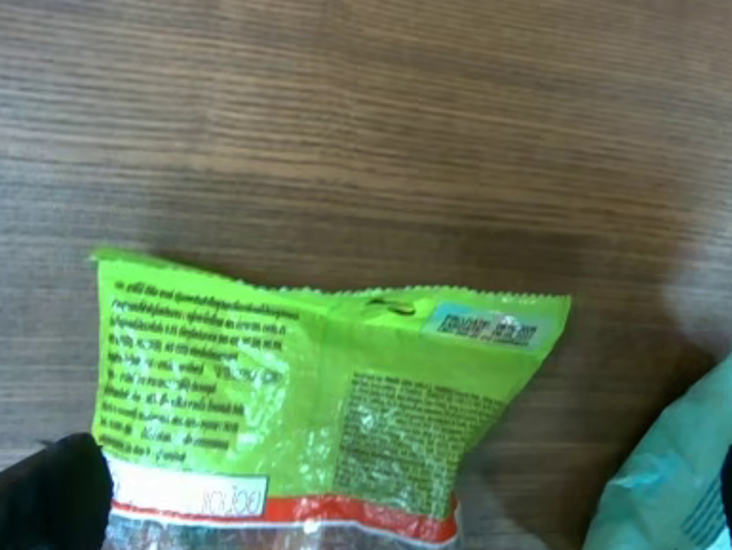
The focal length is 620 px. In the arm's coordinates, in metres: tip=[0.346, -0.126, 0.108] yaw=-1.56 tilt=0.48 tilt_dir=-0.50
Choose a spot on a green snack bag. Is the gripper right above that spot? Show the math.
Green snack bag: at (297, 402)
Going straight down, the gripper lands at: (340, 350)
Error right in the image: about -0.013 m
Error up in the image: about -0.015 m
Image right, in the arm's axes = (cos(yaw), sin(yaw)) = (cos(-1.56), sin(-1.56)) = (0.011, -1.000)
Image up, in the arm's axes = (-sin(yaw), cos(yaw)) = (1.000, 0.011)
Move = error right * image right + error up * image up = -0.013 * (0.011, -1.000) + (-0.015) * (1.000, 0.011) = (-0.015, 0.013) m
Target = tip + move = (0.346, -0.126) + (-0.015, 0.013) = (0.331, -0.113) m
Length of the move = sqrt((-0.015)^2 + 0.013^2) = 0.01985 m
Lined up (within 0.02 m)? 0.01985 < 0.02, so yes
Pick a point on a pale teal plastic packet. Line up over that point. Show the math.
Pale teal plastic packet: at (656, 545)
Going straight down, the gripper lands at: (340, 350)
Error right in the image: about 0.109 m
Error up in the image: about -0.072 m
Image right, in the arm's axes = (cos(yaw), sin(yaw)) = (cos(-1.56), sin(-1.56)) = (0.011, -1.000)
Image up, in the arm's axes = (-sin(yaw), cos(yaw)) = (1.000, 0.011)
Move = error right * image right + error up * image up = 0.109 * (0.011, -1.000) + (-0.072) * (1.000, 0.011) = (-0.071, -0.110) m
Target = tip + move = (0.346, -0.126) + (-0.071, -0.110) = (0.275, -0.236) m
Length of the move = sqrt((-0.071)^2 + (-0.110)^2) = 0.131 m
Lined up before moving (within 0.02 m)? 0.131 >= 0.02, so no
